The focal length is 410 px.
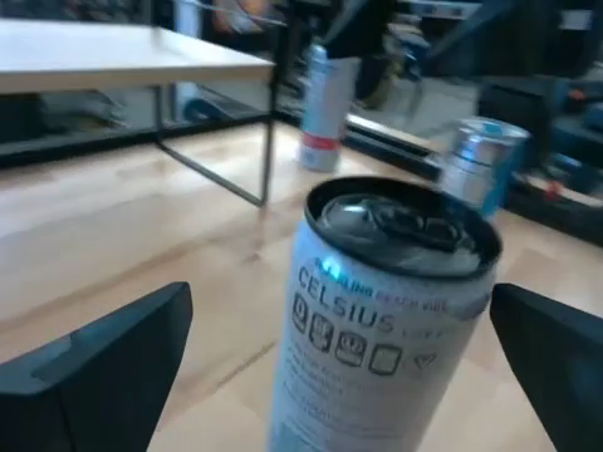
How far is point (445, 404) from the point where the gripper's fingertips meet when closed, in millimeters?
183

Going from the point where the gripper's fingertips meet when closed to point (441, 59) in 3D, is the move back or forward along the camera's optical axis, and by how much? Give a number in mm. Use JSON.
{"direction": "forward", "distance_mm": 100}

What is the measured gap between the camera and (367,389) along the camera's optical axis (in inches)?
4.18

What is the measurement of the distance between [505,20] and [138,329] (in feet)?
0.78

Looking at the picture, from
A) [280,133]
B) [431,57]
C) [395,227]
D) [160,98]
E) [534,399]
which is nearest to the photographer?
[534,399]

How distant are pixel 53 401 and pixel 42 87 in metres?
0.24

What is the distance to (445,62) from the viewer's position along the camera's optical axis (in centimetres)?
21.1

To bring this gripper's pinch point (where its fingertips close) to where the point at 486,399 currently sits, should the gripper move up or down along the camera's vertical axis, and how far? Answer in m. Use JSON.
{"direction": "down", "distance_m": 0.090}

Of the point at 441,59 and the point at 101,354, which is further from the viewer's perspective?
the point at 441,59

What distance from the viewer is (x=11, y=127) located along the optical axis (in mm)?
2186

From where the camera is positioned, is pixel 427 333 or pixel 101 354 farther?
pixel 427 333

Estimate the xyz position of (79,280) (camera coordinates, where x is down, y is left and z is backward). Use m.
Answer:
(0.040, 0.164, -0.301)

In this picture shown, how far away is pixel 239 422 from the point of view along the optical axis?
220 mm

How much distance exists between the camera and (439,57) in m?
0.21

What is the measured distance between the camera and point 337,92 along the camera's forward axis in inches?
19.43

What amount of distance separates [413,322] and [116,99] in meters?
3.70

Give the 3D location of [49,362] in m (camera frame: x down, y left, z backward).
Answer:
(0.022, 0.040, -0.064)

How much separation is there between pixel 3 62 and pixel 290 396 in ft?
0.83

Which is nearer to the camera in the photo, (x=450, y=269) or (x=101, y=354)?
(x=101, y=354)

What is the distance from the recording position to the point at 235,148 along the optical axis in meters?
0.58

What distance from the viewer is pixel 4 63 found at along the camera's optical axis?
23.5 centimetres

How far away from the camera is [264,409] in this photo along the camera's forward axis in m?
0.23

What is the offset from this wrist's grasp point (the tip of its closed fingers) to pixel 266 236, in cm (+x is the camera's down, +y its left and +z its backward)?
(-1.0, 4.4, -28.0)

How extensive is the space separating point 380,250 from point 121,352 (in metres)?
0.06

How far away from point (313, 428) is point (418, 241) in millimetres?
64

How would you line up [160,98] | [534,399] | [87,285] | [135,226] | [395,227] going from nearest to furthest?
[534,399] < [395,227] < [87,285] < [135,226] < [160,98]

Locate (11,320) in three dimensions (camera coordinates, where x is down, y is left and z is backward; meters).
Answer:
(0.061, 0.185, -0.259)
